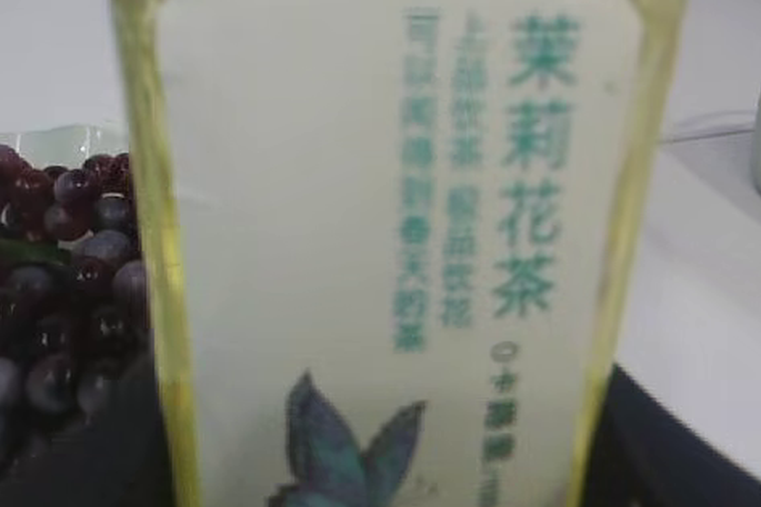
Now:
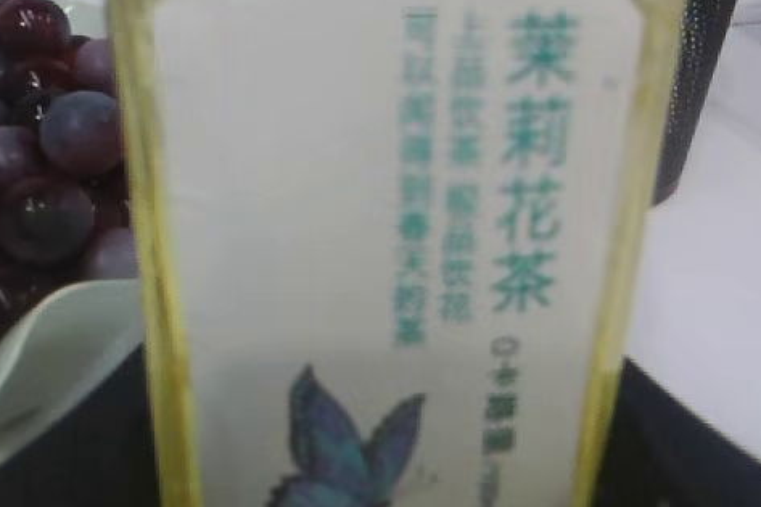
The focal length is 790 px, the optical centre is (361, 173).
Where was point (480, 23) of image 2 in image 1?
moved
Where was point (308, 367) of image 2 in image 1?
moved
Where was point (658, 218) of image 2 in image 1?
hidden
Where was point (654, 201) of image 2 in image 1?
hidden
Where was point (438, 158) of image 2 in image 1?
moved
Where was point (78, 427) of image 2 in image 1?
on the gripper
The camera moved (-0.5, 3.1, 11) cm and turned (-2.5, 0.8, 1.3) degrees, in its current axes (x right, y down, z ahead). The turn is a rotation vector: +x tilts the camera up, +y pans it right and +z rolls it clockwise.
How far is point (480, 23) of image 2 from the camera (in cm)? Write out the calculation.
Same point in image 1: it moved, so can't triangulate
Depth ≈ 7.4 cm
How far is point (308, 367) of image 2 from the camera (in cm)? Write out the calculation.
Same point in image 1: it moved, so can't triangulate
Depth ≈ 8.3 cm
